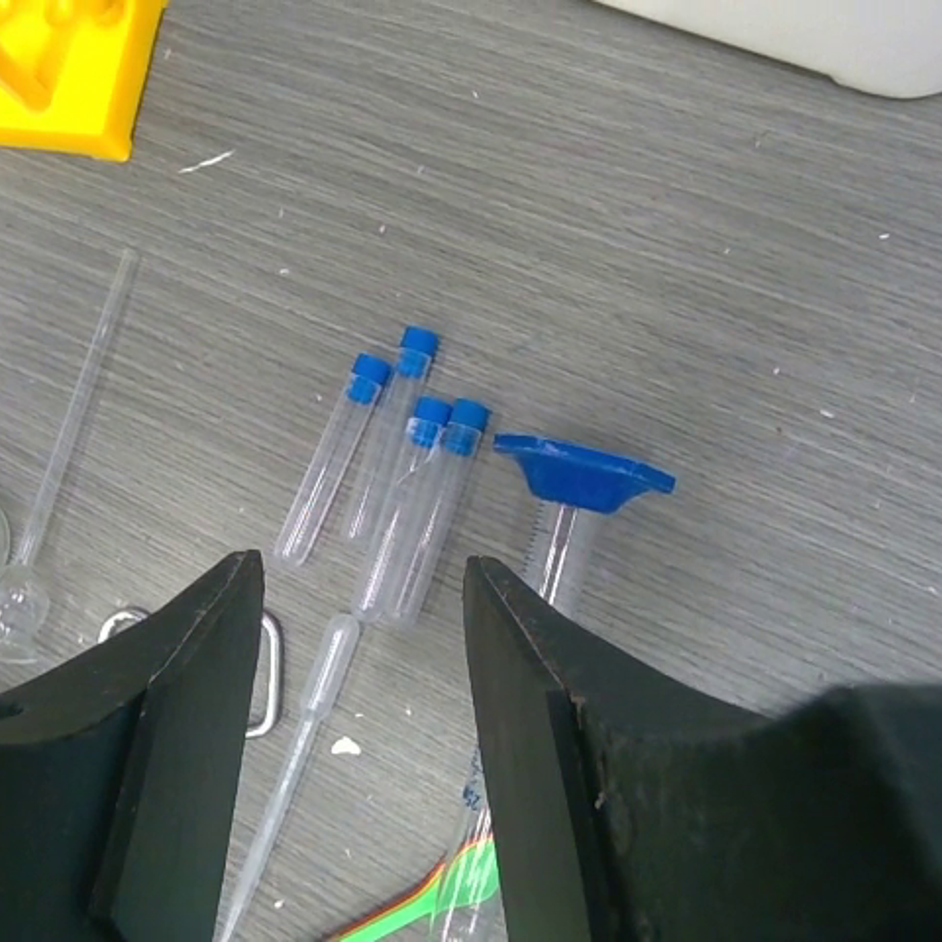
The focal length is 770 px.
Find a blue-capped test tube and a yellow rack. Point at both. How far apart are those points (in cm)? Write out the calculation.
Blue-capped test tube: pixel (340, 436), depth ≈ 29.4 cm
Yellow rack: pixel (18, 73), depth ≈ 30.8 cm
Gap in the image plane ≈ 19.7 cm
Depth gap = 30.8 - 29.4 = 1.4 cm
Total distance = sqrt(gap in the image plane^2 + depth gap^2) = sqrt(19.7^2 + 1.4^2) = 19.7 cm
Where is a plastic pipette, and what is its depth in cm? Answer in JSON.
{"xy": [340, 636], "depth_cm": 28.4}
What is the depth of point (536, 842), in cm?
8.5
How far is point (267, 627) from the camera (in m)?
0.290
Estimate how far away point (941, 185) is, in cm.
25.8
